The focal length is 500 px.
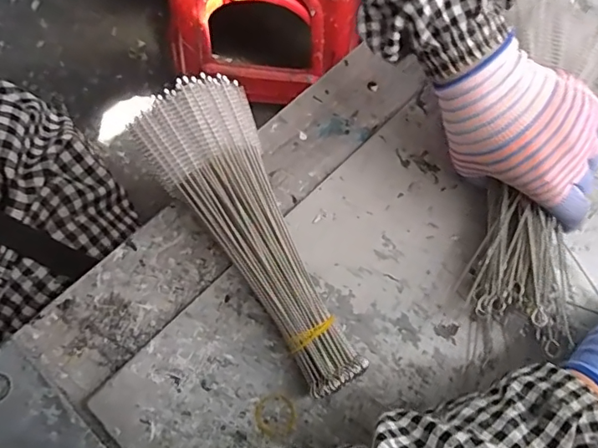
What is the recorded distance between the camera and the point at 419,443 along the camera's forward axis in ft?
0.830

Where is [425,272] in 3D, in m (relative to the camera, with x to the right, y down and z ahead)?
(0.102, 0.039, 0.401)

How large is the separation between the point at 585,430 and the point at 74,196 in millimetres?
445

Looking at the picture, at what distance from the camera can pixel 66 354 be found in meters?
0.390

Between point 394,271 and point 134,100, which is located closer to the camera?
point 394,271

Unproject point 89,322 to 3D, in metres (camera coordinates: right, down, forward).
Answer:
(-0.161, 0.076, 0.395)

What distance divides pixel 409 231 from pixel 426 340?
0.088 meters

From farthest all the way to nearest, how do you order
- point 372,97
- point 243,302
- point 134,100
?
point 134,100
point 372,97
point 243,302

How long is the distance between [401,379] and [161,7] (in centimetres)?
114.0

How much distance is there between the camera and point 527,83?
33.6 centimetres

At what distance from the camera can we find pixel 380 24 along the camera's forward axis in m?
0.335

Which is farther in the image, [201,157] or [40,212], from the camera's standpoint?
[40,212]

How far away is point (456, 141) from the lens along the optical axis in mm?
365

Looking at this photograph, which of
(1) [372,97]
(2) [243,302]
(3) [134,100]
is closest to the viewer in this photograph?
(2) [243,302]

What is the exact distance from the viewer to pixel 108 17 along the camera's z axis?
1.203 m

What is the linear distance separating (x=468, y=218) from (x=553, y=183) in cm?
8.6

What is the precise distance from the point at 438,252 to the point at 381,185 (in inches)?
2.83

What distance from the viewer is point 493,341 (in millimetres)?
388

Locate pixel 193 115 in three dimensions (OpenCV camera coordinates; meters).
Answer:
(-0.073, -0.075, 0.354)

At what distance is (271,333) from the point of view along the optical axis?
0.387m

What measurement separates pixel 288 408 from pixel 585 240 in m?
0.278

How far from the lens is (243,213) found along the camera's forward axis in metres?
0.358

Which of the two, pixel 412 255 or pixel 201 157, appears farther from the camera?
pixel 412 255
